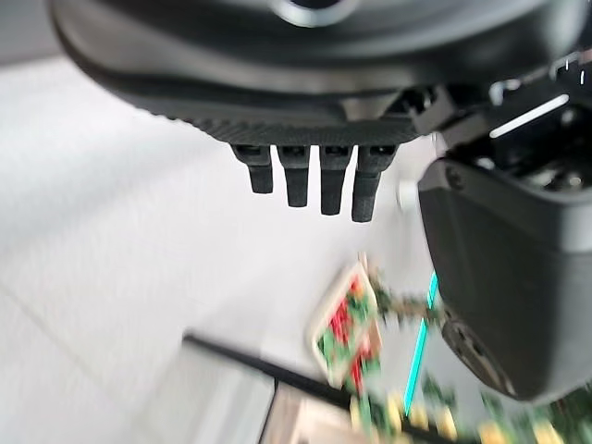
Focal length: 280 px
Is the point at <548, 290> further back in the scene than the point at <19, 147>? No.
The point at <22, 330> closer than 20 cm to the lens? No.
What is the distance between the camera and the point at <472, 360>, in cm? 8.6 cm.
